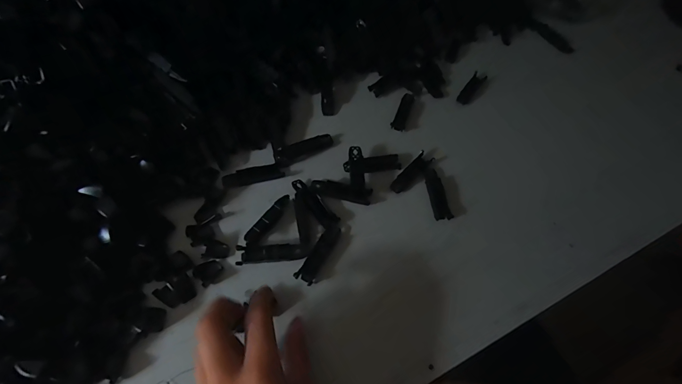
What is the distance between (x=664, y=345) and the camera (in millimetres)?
560

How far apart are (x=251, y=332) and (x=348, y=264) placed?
127 millimetres

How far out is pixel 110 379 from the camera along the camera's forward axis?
0.912ft

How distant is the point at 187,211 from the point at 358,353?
214 mm

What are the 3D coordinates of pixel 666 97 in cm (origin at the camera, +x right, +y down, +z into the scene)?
(64.9, -18.9, 71.1)

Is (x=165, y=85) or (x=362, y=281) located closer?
(x=362, y=281)

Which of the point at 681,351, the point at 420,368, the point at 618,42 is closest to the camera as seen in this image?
the point at 420,368

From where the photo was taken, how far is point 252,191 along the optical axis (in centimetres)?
37.7

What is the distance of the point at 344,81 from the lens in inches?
18.44

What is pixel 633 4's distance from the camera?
0.616m

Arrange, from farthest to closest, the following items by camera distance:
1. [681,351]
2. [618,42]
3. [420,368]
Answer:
[618,42] → [681,351] → [420,368]

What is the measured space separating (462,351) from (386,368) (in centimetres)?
6.8

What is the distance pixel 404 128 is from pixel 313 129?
0.112 metres

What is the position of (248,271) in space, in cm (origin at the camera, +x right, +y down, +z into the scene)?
(-8.6, 7.4, 33.2)

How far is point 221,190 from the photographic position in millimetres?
375

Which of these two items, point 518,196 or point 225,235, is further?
point 518,196

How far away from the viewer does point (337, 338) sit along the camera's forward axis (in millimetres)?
310

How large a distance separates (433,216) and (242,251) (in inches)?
7.77

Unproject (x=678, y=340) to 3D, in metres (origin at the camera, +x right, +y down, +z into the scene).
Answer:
(0.530, 0.234, 0.559)

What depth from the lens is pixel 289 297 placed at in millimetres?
320

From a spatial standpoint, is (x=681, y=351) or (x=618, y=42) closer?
(x=681, y=351)

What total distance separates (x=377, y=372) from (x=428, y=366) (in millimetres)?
44

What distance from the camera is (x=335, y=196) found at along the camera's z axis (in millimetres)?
379
